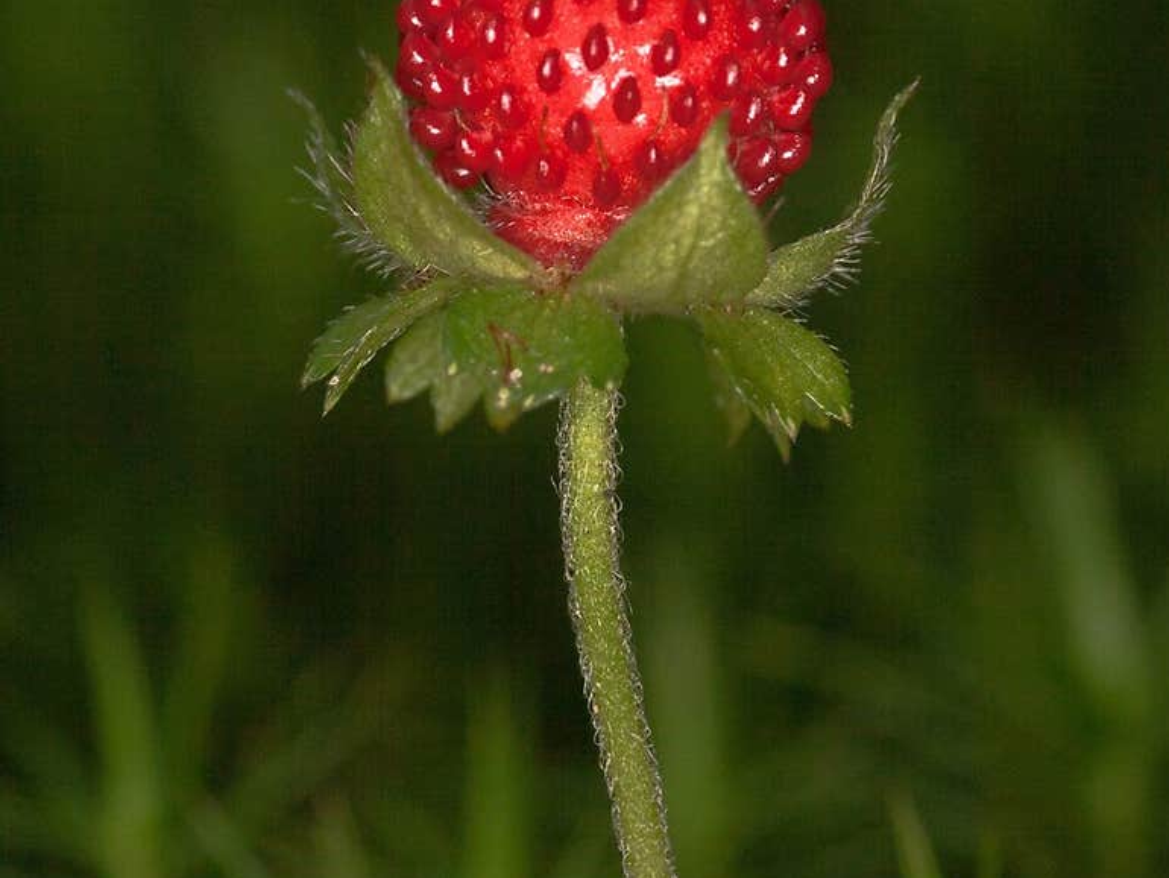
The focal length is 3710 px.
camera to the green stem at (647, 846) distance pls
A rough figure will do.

Around 10 centimeters.

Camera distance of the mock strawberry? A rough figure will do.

Around 10 centimeters.

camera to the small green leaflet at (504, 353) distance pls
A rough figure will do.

Around 10 centimeters.

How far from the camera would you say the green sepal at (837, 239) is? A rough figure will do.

Around 11 centimeters.

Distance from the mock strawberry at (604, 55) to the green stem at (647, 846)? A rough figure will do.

Around 2 centimeters.

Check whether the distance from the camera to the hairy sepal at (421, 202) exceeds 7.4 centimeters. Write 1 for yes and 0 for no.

1

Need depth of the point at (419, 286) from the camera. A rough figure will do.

Around 10 centimeters.

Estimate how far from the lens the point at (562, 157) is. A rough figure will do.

Around 10 centimeters.

